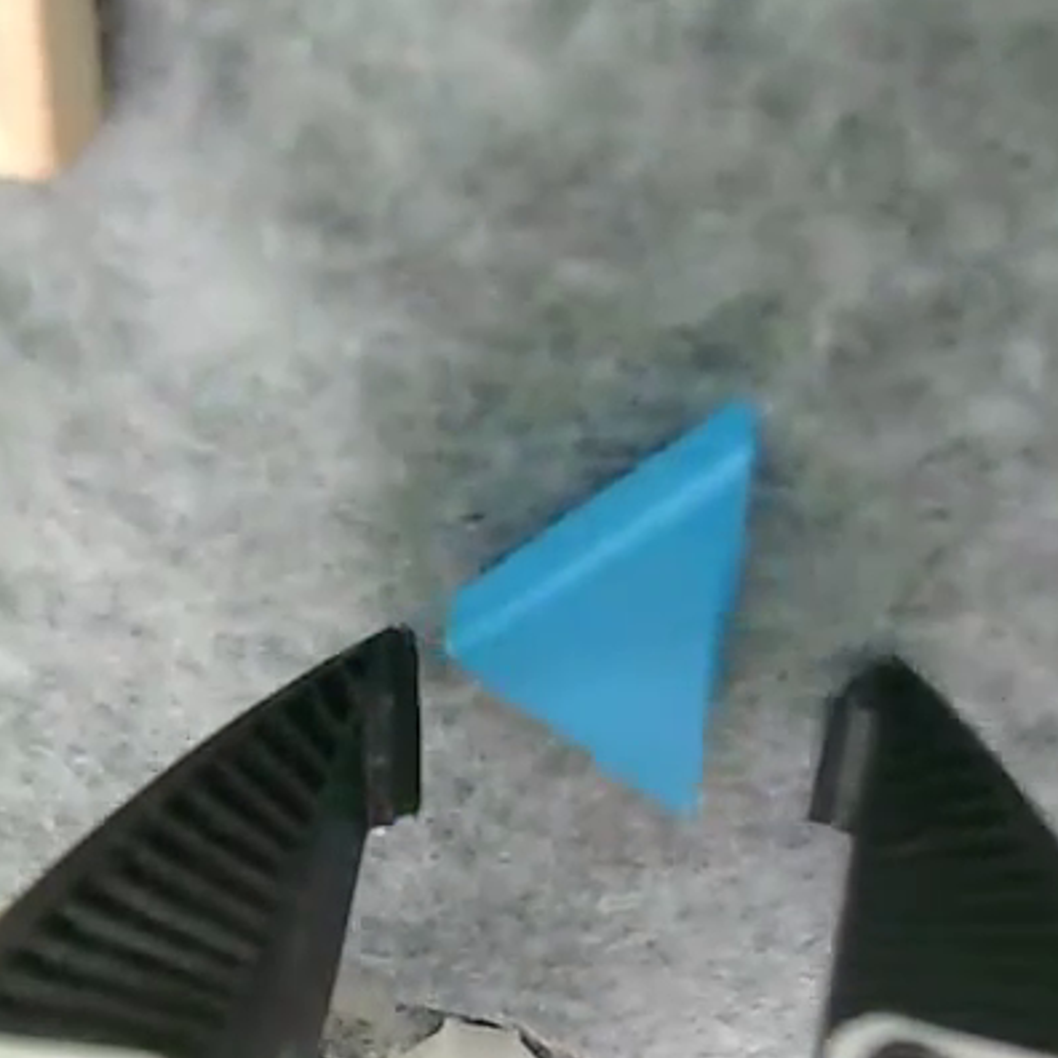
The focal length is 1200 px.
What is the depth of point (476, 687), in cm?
12.3
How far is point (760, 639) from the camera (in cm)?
11.5
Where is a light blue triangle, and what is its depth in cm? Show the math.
Location: (623, 605)
Endpoints: (498, 561), (734, 609)
Size in pixels = √((734 - 498)² + (609 - 561)²) = 241 px
Real size ≈ 2.1 cm
Depth = focal length · real size / size in pixels = 1200 · 2.1 / 241 = 10.5 cm
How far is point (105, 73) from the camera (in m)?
0.087
